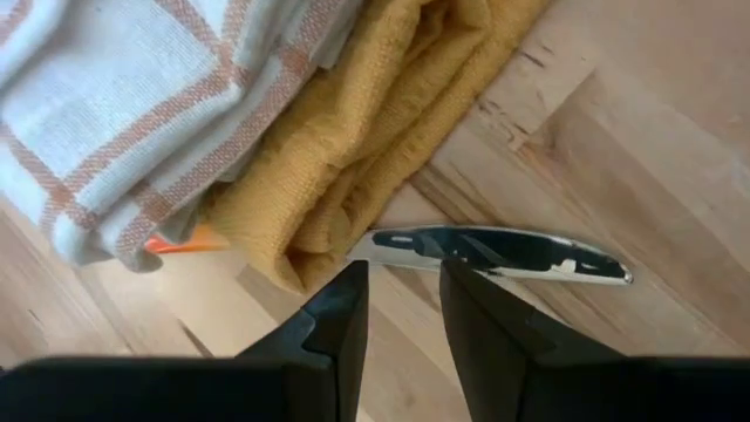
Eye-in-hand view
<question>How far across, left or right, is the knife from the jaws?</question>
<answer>right: 37mm</answer>
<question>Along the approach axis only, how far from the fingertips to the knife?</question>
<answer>40mm</answer>
